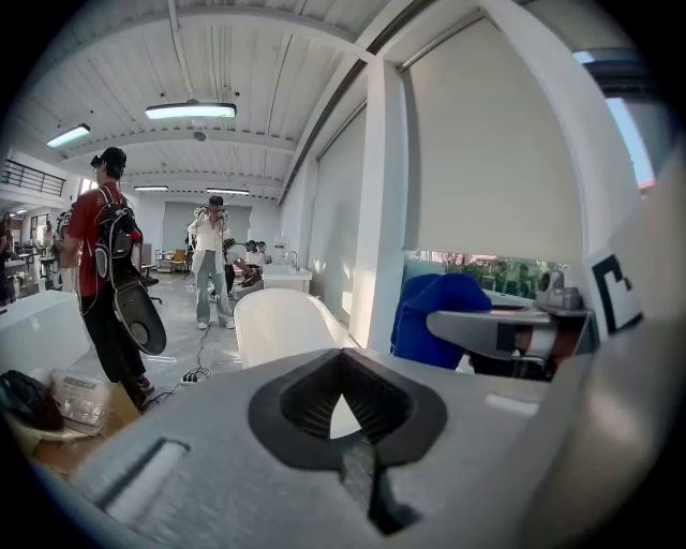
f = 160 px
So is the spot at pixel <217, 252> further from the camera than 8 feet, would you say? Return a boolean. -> false
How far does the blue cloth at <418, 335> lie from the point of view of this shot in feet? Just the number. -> 0.5
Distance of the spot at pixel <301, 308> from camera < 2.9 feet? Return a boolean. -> false
